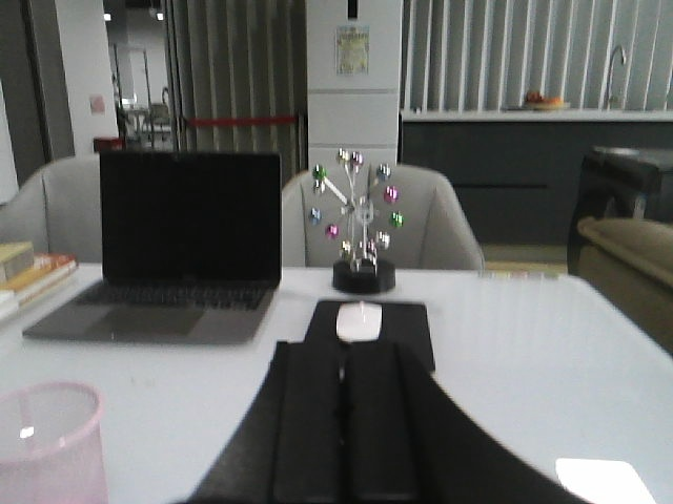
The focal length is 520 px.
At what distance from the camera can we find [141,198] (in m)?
0.853

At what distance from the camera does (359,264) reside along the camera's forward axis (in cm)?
85.9

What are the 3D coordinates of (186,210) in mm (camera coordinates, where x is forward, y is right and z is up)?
(851, -240, 48)

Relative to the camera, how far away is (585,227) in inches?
66.37

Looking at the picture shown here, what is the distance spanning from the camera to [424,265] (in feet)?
3.494

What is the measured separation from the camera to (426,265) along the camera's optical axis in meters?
1.057

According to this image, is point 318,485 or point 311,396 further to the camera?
point 311,396

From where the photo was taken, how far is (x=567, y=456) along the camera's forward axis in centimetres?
45.5

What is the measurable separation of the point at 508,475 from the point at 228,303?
71.6 centimetres

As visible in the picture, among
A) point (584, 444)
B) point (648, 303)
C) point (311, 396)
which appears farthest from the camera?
point (648, 303)

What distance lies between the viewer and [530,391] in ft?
1.818

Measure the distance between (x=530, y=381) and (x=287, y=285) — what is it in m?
0.424

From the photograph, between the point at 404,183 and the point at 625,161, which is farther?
the point at 625,161

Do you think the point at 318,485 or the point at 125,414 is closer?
the point at 318,485

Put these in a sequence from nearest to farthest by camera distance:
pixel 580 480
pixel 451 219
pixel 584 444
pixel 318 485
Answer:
1. pixel 318 485
2. pixel 580 480
3. pixel 584 444
4. pixel 451 219

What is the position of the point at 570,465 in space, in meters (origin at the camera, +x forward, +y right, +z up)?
(0.444, 0.201, -0.192)

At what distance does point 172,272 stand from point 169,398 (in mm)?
355

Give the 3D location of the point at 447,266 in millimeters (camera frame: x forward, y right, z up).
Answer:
(999, 220, -51)

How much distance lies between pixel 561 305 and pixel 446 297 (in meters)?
0.168

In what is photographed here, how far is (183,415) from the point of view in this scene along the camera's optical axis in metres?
0.512

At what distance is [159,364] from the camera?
609mm

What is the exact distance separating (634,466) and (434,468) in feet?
1.532

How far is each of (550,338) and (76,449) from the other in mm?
562
